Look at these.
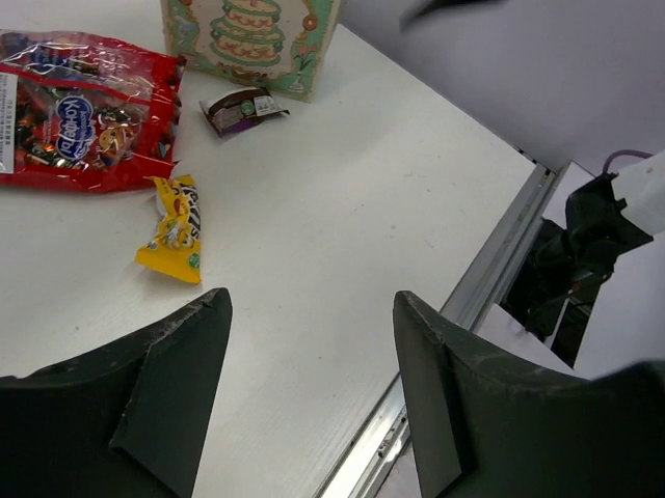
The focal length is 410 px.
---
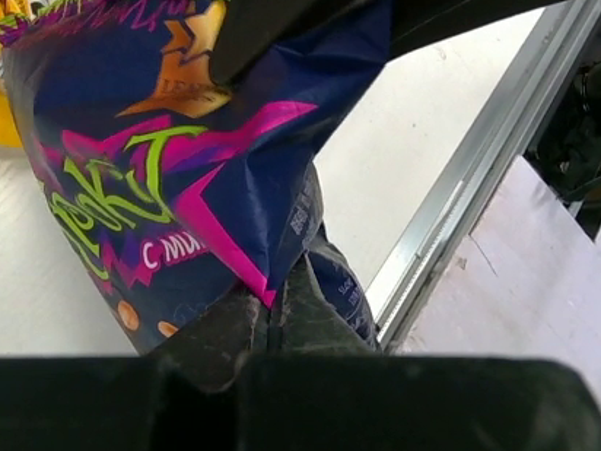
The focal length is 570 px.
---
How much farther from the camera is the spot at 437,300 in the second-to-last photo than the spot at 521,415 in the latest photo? 44.9 centimeters
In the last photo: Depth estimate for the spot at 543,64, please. 49.5 centimeters
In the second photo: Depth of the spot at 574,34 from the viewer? 51.6 centimeters
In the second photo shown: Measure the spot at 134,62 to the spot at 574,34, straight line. 49.2 centimeters
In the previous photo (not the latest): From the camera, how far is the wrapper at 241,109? 52.6 centimeters
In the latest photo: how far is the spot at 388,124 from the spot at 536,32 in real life 19.1 centimeters
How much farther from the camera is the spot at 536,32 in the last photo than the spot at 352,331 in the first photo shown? 7.0 centimeters
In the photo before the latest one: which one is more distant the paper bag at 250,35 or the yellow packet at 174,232 The paper bag
